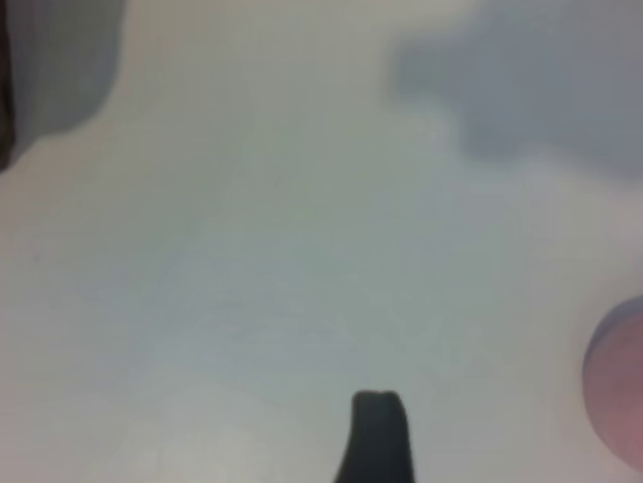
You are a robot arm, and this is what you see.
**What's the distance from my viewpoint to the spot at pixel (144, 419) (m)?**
Estimated at 0.230 metres.

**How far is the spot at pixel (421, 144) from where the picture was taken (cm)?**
About 23.7 centimetres from the camera.

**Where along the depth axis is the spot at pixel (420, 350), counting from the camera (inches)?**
Roughly 9.1 inches.

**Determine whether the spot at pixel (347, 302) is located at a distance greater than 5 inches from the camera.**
yes

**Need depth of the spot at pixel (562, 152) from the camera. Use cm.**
About 23.6 centimetres.

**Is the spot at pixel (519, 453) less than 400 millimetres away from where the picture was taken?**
yes

